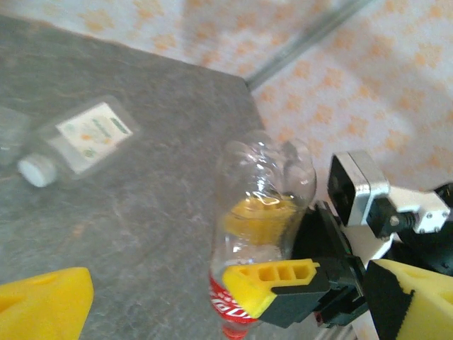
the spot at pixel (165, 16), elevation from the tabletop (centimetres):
9.3
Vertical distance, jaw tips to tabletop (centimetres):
32.4
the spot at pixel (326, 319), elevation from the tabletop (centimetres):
27.1
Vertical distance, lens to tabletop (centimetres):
39.6
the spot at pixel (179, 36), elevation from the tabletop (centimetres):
6.2
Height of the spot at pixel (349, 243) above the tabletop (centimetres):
29.9
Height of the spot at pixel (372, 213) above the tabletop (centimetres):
33.5
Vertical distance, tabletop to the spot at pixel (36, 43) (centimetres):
0.0
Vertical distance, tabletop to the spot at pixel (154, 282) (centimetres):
0.0
